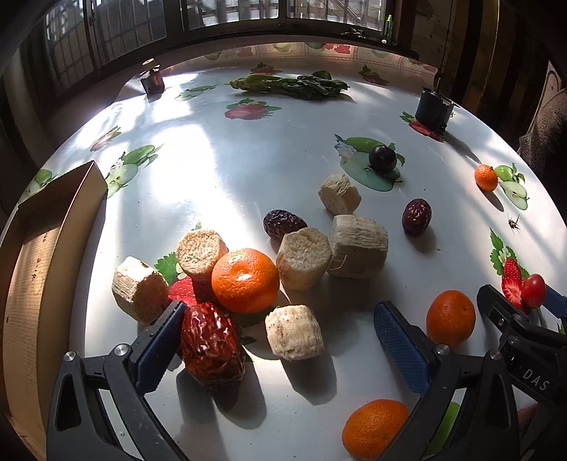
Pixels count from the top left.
(1) If the photo were rotated 180 degrees, which side of the mandarin at [245, 279] would the small dark jar at [152, 79] be on, left or right?
Solution: right
(2) Would choosing the small dark jar at [152, 79] be an error if the request was for whichever of the small dark jar at [152, 79] and the mandarin at [245, 279] is further right in the image?
Solution: yes
(3) If y coordinates were measured upward from the bottom edge of the photo, which of the small dark jar at [152, 79] or the mandarin at [245, 279] would have the larger y?
Solution: the small dark jar
(4) If pixels are streamed from the bottom row upward, does the red date at [212, 346] arrive after the small dark jar at [152, 79]?
Solution: no
